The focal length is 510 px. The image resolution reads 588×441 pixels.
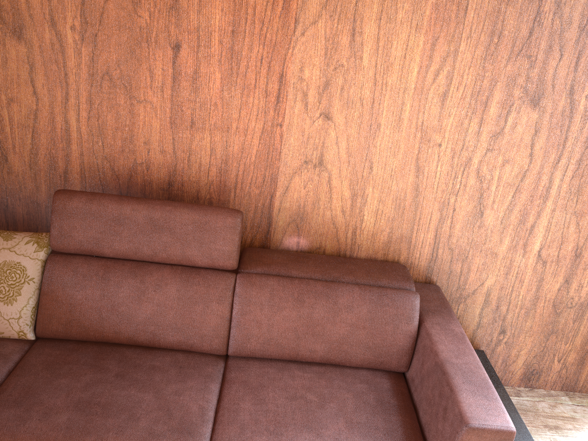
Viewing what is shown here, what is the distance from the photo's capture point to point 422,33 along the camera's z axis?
170cm

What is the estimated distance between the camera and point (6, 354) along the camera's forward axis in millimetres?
1585

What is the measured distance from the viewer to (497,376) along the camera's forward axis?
2003mm

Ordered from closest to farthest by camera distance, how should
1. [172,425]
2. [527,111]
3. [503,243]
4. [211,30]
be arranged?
[172,425]
[211,30]
[527,111]
[503,243]

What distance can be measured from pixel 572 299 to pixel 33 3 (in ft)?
7.46

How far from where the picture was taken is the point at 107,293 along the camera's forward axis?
167 centimetres

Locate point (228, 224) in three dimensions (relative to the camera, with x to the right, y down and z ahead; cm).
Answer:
(-25, 0, 171)

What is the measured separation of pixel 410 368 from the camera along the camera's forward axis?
1.74 metres

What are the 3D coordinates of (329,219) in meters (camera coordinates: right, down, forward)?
(0.11, -0.01, 1.94)

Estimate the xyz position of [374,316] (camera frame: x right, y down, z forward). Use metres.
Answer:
(0.24, 0.32, 1.73)

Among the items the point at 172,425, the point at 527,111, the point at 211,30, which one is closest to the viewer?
the point at 172,425

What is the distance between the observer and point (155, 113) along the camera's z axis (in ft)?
5.85

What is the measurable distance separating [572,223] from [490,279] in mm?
372

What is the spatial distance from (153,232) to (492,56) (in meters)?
1.29

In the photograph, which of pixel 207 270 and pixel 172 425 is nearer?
pixel 172 425

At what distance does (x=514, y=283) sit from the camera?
206cm

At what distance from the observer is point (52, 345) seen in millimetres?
1647

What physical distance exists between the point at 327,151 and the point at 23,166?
110 centimetres

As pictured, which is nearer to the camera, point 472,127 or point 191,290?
point 191,290

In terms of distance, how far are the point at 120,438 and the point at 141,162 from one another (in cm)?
94

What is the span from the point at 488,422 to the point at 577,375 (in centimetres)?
117

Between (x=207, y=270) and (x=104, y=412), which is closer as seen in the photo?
(x=104, y=412)

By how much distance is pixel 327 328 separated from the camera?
5.62ft
